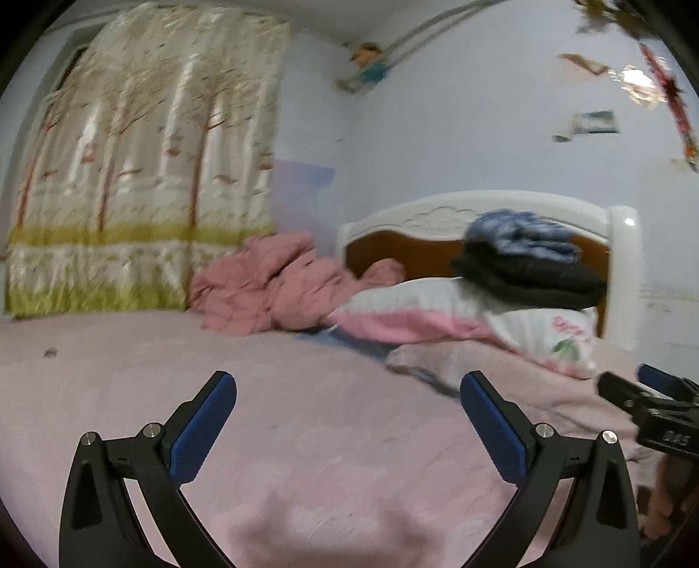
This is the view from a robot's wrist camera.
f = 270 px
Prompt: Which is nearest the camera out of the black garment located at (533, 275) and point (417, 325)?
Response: The black garment located at (533, 275)

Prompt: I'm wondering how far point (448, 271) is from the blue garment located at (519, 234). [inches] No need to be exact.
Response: 24 inches

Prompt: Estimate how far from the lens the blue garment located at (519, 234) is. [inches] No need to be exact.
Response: 15 inches

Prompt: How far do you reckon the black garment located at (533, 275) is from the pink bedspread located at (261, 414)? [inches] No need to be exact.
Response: 21 inches

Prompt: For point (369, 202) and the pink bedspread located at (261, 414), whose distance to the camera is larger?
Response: Point (369, 202)

